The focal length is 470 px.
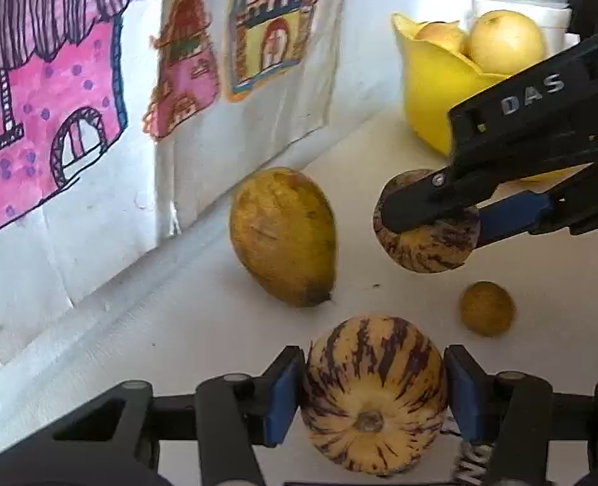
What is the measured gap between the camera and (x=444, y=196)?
0.17 meters

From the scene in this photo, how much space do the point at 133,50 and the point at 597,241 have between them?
332 mm

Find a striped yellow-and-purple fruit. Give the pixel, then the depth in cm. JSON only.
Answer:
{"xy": [373, 396], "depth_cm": 11.4}

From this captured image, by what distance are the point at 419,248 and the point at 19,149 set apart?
0.16 metres

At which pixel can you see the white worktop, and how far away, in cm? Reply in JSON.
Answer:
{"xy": [571, 273], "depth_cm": 26.9}

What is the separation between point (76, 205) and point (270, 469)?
11.3 cm

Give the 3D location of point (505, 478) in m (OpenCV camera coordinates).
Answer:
(0.029, 0.035, 0.058)

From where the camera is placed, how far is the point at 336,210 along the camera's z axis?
0.29 meters

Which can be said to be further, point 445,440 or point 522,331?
point 522,331

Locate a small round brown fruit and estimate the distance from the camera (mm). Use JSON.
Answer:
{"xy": [487, 308], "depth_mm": 211}

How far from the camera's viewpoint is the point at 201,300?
8.48 inches

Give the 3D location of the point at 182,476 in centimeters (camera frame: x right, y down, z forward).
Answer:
(-4.3, 8.0, 14.5)

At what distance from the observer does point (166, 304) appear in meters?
0.21

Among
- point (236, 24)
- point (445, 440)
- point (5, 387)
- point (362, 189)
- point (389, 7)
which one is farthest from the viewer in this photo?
point (389, 7)

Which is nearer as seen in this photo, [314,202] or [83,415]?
[83,415]

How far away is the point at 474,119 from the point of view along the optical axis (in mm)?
149

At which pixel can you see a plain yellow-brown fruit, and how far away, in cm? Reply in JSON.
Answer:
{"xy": [284, 236], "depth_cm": 20.6}

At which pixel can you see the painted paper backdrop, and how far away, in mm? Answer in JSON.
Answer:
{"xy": [23, 91], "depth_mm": 115}

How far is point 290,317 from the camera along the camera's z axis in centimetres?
21.6

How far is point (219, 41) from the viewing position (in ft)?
0.61

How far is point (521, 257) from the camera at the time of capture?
10.90 inches

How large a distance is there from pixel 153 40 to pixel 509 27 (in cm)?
22.6
